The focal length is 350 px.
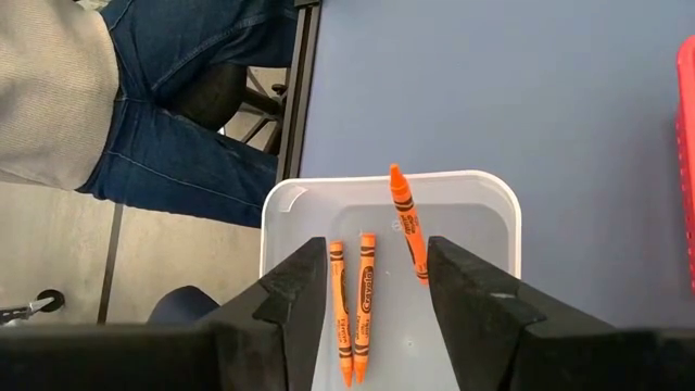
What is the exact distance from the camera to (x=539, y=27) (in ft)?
0.642

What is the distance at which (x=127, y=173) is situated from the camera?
62.7 centimetres

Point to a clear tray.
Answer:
(494,217)

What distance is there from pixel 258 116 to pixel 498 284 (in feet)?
4.324

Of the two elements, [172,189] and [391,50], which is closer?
[391,50]

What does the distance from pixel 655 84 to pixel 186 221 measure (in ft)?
5.104

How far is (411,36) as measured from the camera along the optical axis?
232 millimetres

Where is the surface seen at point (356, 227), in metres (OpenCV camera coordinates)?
(0.008, 0.022, 0.232)

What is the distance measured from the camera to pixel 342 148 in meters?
0.249

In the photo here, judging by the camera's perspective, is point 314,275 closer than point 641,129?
Yes

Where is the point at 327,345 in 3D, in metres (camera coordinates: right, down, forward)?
(-0.011, 0.099, 0.228)

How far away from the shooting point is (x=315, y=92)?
10.42 inches

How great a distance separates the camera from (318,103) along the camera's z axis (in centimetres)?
26.2

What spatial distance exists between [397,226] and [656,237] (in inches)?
4.96

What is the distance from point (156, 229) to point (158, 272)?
7.31 inches

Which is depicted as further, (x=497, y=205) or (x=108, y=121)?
(x=108, y=121)

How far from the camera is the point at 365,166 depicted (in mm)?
240

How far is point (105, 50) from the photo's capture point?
0.574 meters
